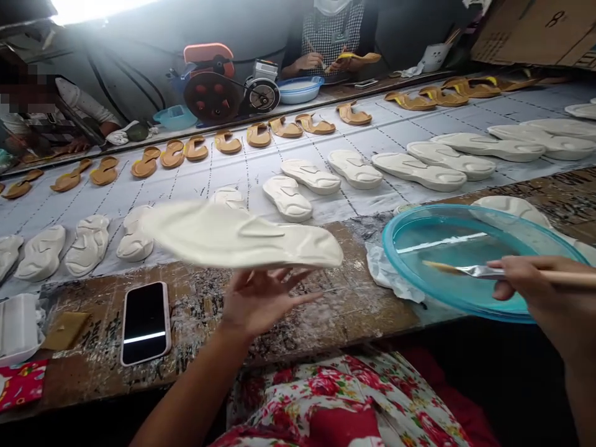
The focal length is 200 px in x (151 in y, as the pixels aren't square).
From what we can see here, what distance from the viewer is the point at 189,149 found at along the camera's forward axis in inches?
30.24

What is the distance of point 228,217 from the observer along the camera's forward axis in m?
0.20

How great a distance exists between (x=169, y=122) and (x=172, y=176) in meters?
0.51

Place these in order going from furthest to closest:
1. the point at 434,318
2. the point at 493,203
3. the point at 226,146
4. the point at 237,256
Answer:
the point at 226,146
the point at 493,203
the point at 434,318
the point at 237,256

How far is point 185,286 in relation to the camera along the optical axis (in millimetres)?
352

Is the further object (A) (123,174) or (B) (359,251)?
(A) (123,174)

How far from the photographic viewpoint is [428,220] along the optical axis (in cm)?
40.8

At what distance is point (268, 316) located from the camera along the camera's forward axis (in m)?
0.24

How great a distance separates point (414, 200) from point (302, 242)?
16.25 inches

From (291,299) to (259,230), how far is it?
13.2 cm

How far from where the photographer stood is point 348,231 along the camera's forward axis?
1.426 ft

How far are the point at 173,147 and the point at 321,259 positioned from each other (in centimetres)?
97.1

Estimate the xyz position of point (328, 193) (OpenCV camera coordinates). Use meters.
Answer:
(0.077, -0.106, 0.549)

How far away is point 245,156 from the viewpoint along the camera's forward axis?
0.73 m

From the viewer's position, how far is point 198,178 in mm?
649

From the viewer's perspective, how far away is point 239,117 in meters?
0.91

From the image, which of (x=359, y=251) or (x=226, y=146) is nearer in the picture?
(x=359, y=251)

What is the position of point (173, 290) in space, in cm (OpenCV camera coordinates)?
(-24.2, 17.4, 34.8)

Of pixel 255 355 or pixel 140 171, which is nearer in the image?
pixel 255 355

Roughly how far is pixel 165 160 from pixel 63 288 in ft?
2.16

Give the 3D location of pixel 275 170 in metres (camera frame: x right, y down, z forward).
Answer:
(-0.078, -0.230, 0.653)

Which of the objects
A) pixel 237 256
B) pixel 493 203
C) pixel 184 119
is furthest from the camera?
pixel 184 119

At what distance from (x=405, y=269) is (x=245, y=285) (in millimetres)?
222
